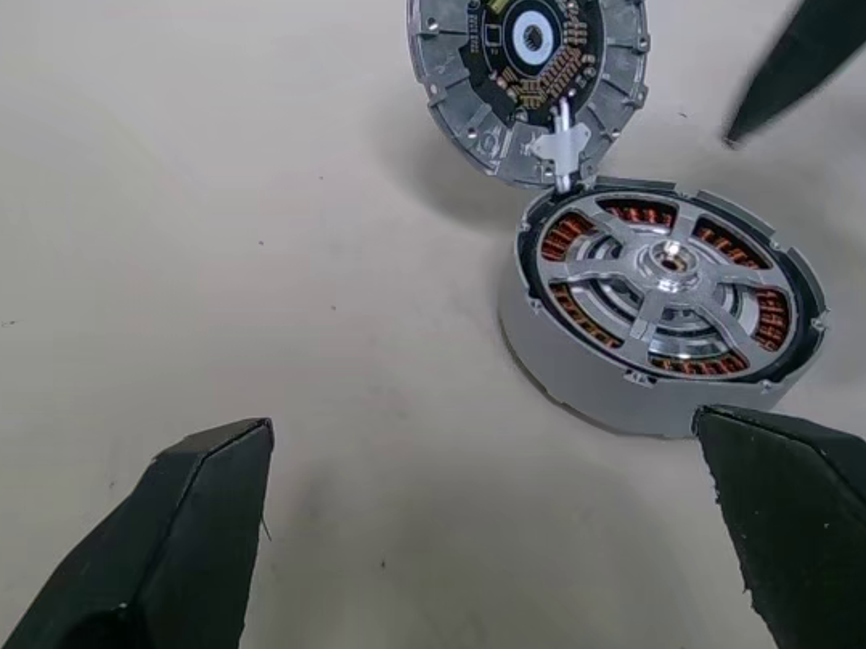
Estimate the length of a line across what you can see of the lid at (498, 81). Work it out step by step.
True size ≈ 7.1 cm
Endpoints: (420, 81), (641, 81)
Apparent size = 641 − 420 = 221 px
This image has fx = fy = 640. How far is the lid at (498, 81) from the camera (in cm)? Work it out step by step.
Distance = focal length × true size ÷ apparent size = 640 × 7.1 ÷ 221 = 20.6 cm
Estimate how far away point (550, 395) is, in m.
0.188
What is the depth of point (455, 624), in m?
0.141
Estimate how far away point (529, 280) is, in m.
0.184
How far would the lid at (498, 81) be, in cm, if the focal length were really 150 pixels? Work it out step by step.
Distance = focal length × true size ÷ apparent size = 150 × 7.1 ÷ 221 = 4.8 cm
